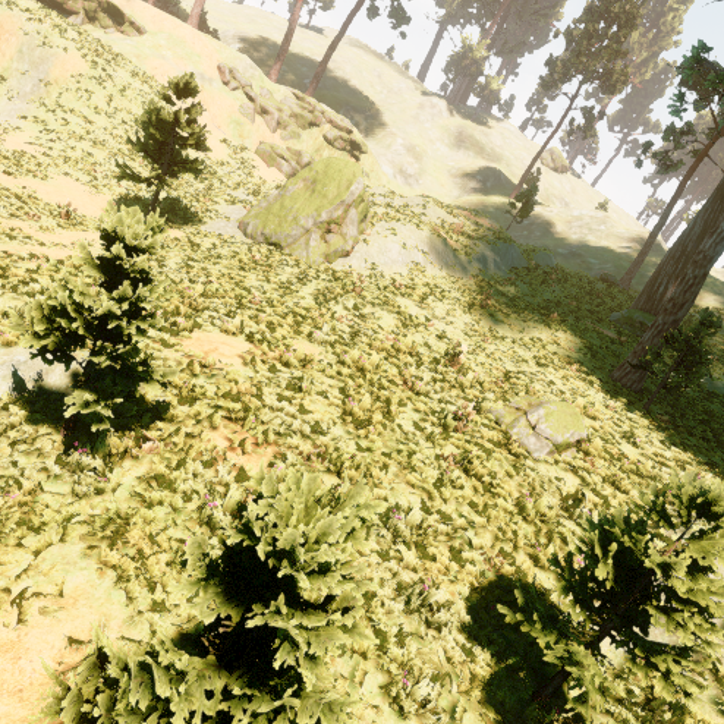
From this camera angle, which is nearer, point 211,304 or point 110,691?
point 110,691

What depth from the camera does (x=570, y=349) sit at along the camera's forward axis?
1786 centimetres

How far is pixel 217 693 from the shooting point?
2.84 m

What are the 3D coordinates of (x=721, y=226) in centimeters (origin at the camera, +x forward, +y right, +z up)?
(1506, 1198, 455)

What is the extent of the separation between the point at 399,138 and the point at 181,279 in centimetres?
5011

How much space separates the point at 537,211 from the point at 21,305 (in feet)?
161

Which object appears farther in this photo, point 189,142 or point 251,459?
point 189,142

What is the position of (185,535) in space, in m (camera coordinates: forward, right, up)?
(6.47, -2.35, -2.29)

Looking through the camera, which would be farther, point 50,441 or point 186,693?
point 50,441

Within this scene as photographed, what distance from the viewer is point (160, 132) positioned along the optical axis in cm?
1874

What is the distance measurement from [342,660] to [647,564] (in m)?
3.53

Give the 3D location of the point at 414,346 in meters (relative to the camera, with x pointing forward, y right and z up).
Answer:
(13.63, 1.53, 0.49)

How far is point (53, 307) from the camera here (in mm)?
6046

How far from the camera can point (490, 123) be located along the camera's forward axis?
7365 centimetres

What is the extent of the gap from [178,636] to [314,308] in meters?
10.6

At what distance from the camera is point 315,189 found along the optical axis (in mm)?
20485

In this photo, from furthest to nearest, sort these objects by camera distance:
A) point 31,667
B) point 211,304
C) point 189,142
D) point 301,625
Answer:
point 189,142 > point 211,304 > point 31,667 > point 301,625

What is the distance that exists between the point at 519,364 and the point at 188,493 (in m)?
11.6

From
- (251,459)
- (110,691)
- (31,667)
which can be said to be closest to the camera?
(110,691)

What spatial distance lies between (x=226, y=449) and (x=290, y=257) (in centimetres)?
1252

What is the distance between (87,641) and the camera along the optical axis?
508 centimetres

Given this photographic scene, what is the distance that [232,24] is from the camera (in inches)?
2497

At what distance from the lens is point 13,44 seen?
25248 millimetres
